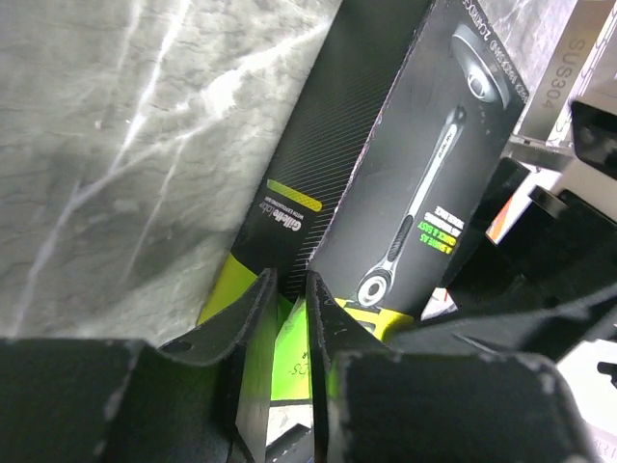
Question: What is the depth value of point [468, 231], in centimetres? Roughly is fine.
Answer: 24

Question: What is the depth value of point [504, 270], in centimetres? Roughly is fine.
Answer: 23

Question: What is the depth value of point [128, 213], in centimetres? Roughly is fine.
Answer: 13

